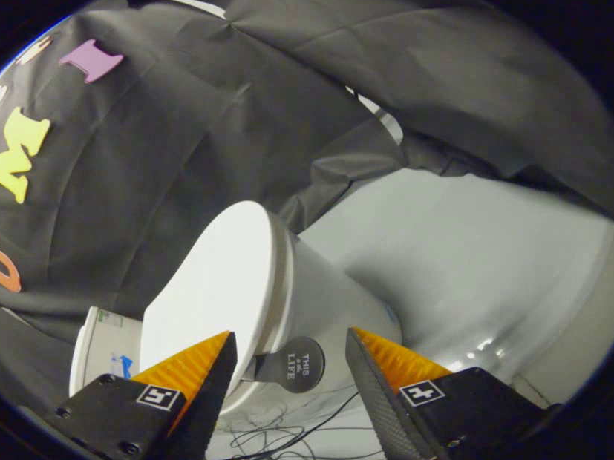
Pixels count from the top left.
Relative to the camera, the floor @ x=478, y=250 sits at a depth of 46.0 cm.
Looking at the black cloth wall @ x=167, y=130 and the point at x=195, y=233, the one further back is the point at x=195, y=233.
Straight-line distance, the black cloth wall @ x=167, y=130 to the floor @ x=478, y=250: 103.8 cm.
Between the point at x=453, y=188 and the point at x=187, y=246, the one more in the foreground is the point at x=453, y=188.
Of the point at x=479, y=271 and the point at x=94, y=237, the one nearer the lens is the point at x=479, y=271.
